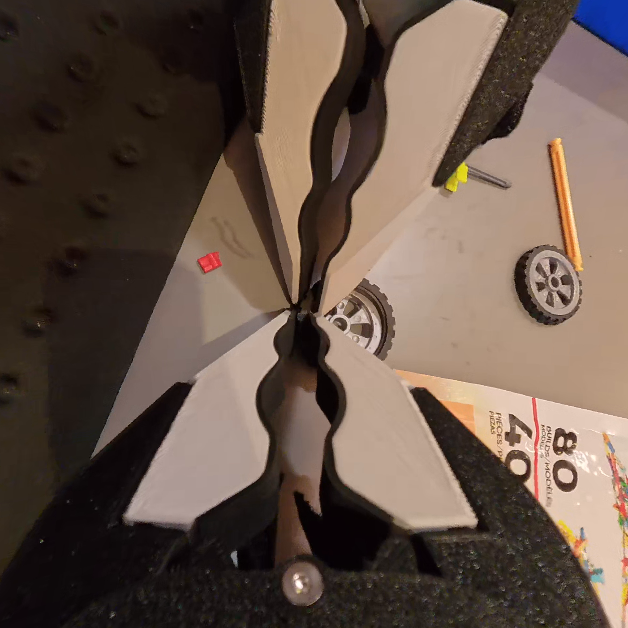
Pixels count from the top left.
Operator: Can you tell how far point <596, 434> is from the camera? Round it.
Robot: about 20 cm
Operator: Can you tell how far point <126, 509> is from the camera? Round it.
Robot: about 6 cm
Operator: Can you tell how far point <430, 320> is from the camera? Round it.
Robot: about 19 cm
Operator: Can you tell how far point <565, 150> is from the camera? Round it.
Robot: about 25 cm
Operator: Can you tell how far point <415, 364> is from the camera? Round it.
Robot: about 18 cm
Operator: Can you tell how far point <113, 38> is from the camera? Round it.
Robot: about 14 cm
